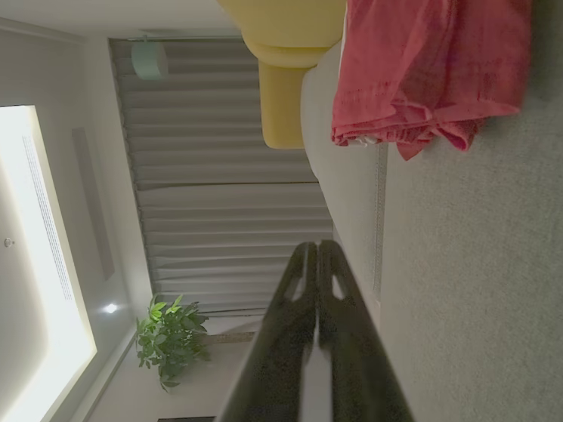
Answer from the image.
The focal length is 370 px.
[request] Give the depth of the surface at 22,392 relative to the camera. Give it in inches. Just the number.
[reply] 103.1
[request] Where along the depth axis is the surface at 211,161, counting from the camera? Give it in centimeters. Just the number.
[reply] 401.0
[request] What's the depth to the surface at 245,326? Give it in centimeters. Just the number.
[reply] 414.4
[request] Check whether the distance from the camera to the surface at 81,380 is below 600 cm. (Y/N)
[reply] Y
